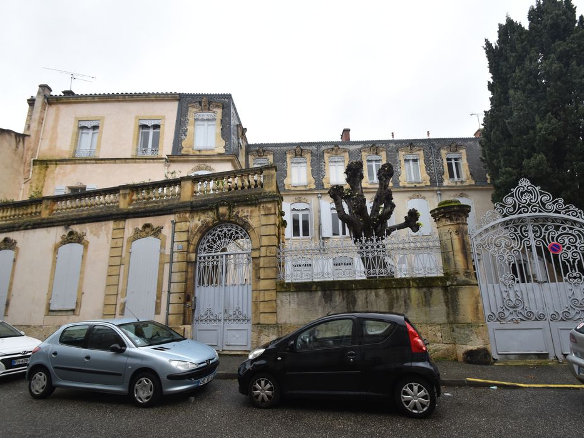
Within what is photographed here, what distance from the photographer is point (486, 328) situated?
24.6ft

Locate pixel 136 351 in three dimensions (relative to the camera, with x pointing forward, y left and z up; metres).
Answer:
(5.84, 2.74, -2.34)

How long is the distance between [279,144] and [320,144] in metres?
2.82

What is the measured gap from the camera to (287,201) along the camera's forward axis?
20.8 meters

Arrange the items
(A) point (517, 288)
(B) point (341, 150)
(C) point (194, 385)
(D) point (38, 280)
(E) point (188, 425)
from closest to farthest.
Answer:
(E) point (188, 425)
(C) point (194, 385)
(A) point (517, 288)
(D) point (38, 280)
(B) point (341, 150)

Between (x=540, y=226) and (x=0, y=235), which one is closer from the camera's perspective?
(x=540, y=226)

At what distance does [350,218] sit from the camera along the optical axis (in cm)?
1025

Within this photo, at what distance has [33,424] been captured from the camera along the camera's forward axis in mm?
5059

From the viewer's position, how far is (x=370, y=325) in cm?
516

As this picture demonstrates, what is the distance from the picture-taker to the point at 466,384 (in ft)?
20.3

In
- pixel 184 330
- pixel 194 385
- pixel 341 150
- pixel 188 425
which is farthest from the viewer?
pixel 341 150

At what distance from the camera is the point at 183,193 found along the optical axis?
11.3 meters

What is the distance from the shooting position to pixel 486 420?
458 centimetres

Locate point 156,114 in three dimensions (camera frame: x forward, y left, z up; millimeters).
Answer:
(17949, 7377, 5671)

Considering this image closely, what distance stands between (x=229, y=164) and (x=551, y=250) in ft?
45.3

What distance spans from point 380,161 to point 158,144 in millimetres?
13700

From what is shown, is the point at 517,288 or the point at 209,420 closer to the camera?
the point at 209,420

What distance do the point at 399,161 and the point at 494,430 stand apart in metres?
19.1

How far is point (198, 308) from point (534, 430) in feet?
27.4

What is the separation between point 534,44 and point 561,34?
1.03 meters

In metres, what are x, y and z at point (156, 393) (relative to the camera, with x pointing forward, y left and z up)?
(5.57, 2.29, -2.95)

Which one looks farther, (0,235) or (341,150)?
(341,150)

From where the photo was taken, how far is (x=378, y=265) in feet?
28.3
